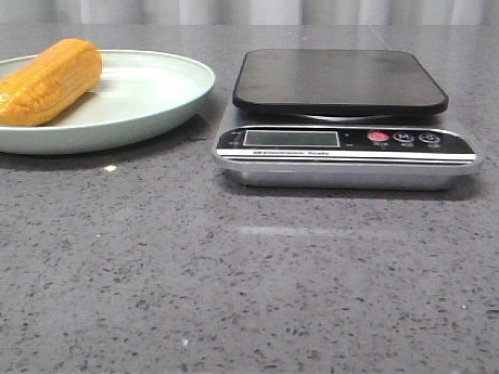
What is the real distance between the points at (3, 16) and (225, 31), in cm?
32.0
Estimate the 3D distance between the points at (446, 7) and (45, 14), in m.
0.606
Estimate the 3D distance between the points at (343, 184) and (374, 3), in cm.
53.2
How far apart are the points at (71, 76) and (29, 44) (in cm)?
47.2
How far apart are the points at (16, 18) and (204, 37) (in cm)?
27.5
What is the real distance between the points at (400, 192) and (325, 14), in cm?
59.7
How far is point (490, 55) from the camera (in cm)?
85.3
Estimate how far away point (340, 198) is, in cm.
28.9
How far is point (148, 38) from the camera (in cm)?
85.1
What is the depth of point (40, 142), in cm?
30.6
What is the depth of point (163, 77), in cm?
46.6
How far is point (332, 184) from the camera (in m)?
0.288
